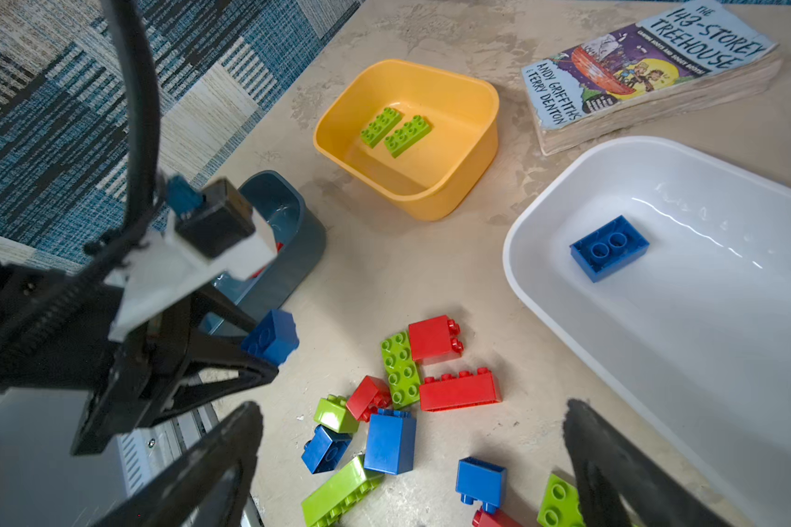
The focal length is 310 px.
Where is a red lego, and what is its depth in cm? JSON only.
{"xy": [462, 391], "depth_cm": 26.1}
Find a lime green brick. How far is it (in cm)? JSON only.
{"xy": [404, 380], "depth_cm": 30.4}
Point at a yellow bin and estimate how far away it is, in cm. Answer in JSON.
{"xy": [398, 176], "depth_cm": 43.9}
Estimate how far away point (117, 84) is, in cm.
55.3
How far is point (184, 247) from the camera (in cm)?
16.6
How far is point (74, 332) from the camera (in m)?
0.16
